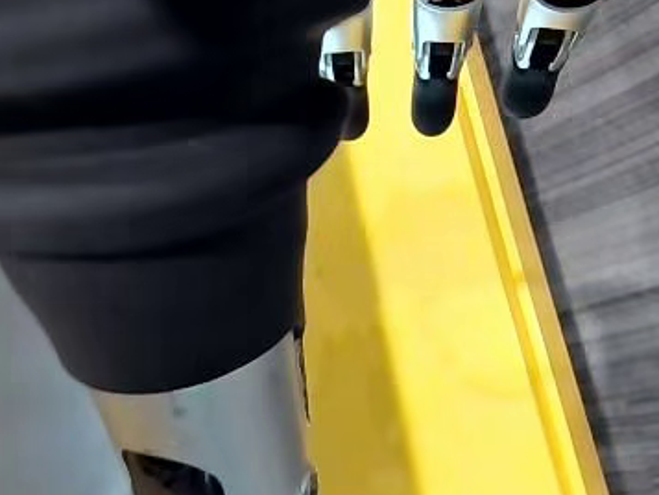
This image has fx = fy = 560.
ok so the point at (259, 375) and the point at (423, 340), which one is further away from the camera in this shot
the point at (423, 340)
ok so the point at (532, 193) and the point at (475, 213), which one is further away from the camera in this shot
the point at (532, 193)
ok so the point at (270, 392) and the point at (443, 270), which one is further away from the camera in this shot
the point at (443, 270)
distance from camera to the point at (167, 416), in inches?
2.5 inches
